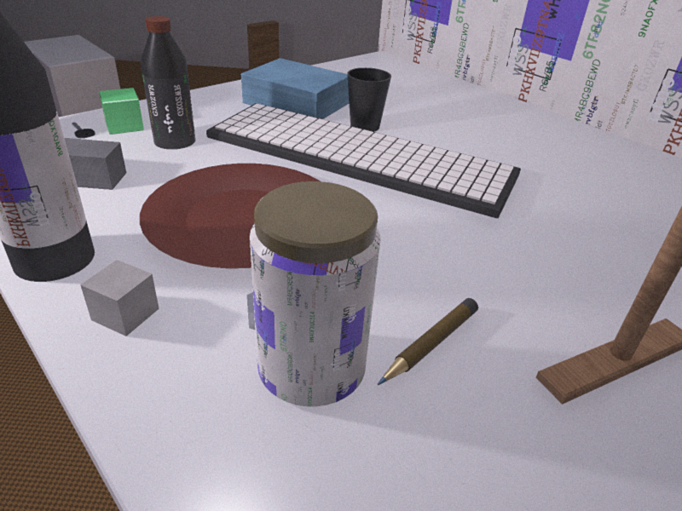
What's the depth of the cup at (367, 96) in this frame? Tell me briefly. Depth: 79.5 cm.
The point at (61, 251): more than 20 cm from the lens or not? Yes or no? Yes.
The key at (83, 131) and the plate at (211, 212): which one is nearer to the camera? Tell me briefly. The plate is nearer the lens.
